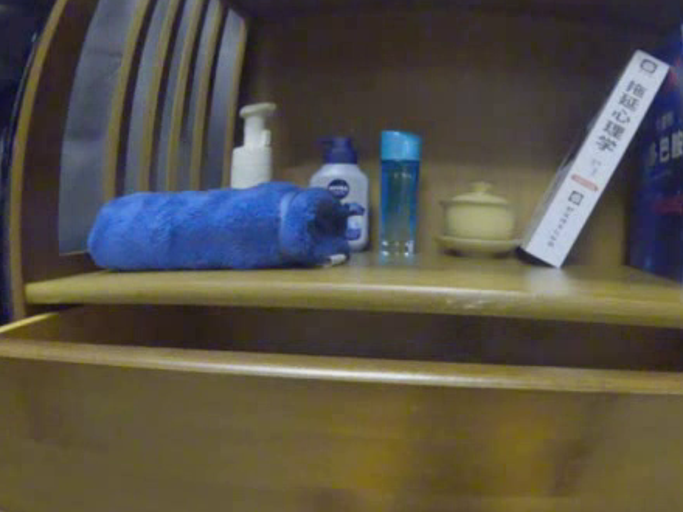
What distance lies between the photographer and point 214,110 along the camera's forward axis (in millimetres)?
577

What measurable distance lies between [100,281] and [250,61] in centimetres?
44.6

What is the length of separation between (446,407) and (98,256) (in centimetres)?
29.5

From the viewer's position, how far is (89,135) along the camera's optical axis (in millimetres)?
686

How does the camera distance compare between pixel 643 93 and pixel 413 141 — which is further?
pixel 413 141

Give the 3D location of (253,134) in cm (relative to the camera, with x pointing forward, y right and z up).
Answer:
(54.1, -9.9, 15.6)

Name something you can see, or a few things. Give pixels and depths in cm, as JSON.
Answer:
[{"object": "white pump bottle", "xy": [252, 148], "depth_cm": 53.8}, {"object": "blue tumbler", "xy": [399, 193], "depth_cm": 50.9}, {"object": "cream lidded cup", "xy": [477, 216], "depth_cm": 46.8}, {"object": "rolled blue towel", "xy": [214, 228], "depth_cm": 31.7}, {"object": "small white bottle", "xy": [340, 179], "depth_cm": 52.8}]

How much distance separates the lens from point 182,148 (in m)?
0.50

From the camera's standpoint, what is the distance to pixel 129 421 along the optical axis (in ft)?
0.46

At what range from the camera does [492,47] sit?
22.28 inches

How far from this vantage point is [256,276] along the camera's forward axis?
0.29 m

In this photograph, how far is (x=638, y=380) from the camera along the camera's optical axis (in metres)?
0.12

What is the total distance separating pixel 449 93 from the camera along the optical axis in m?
0.58

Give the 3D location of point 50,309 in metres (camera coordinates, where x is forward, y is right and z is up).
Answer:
(0.293, -0.192, -0.026)

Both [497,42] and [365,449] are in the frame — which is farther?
[497,42]

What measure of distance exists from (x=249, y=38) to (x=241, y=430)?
63.1 centimetres

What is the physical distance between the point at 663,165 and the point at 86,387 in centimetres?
46.5
